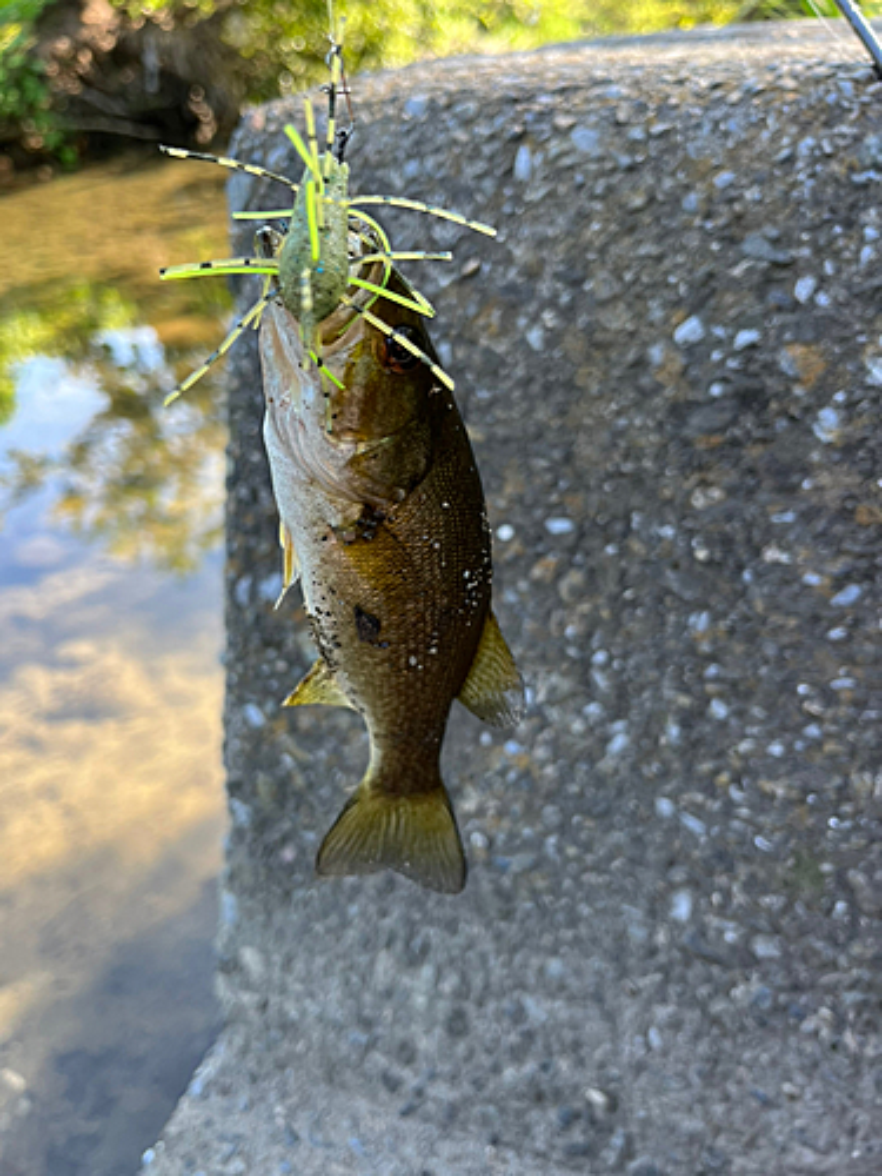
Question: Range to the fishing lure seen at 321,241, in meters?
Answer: 0.301

